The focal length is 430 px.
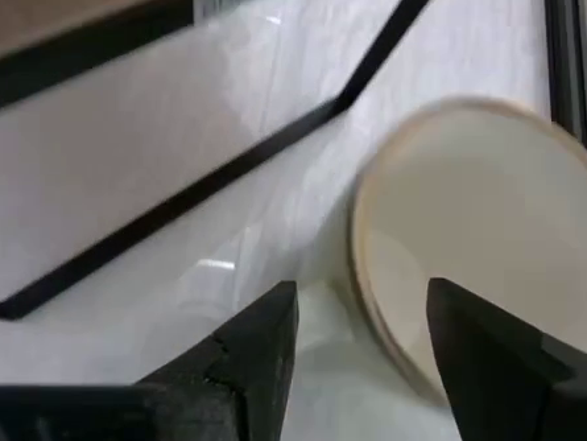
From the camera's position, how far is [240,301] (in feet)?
0.67

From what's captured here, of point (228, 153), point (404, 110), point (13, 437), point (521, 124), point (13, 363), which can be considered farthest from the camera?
point (404, 110)

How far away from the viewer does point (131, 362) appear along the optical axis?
186mm

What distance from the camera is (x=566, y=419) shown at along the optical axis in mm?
52

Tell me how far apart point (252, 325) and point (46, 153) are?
0.17 meters

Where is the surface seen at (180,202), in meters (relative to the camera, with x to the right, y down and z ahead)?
(-0.054, -0.008, 0.207)

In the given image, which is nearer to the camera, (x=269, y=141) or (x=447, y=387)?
(x=447, y=387)

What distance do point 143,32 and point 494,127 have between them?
10.3 cm

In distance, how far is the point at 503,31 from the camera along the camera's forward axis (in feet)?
0.93

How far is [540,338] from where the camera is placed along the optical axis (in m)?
0.07

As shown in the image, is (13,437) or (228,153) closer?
(13,437)

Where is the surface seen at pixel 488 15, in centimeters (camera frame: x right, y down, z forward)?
(13.3, -14.0, 28.4)

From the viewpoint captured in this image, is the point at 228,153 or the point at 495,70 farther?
the point at 495,70

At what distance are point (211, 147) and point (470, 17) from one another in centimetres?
19.7

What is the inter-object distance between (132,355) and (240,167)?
0.330 ft

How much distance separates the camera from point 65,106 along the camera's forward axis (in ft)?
0.67

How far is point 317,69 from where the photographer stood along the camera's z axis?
0.24 meters

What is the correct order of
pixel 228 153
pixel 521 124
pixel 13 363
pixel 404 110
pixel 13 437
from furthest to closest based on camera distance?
pixel 404 110
pixel 228 153
pixel 13 363
pixel 521 124
pixel 13 437

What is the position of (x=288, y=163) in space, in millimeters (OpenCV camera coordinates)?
(-2, -30, 225)

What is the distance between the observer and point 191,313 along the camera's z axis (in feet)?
0.65

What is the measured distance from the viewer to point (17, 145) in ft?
0.64

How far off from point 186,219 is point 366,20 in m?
0.16

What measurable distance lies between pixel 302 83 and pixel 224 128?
5.3cm
